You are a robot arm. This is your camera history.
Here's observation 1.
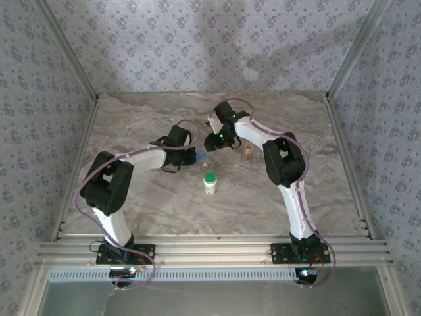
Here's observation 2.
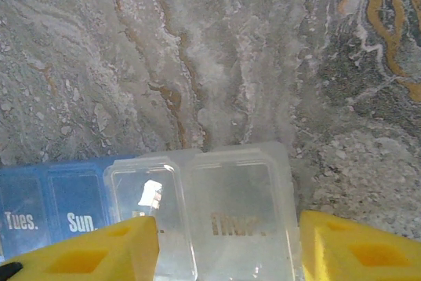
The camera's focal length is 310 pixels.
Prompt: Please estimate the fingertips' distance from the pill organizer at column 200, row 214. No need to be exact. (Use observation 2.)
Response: roughly 11mm

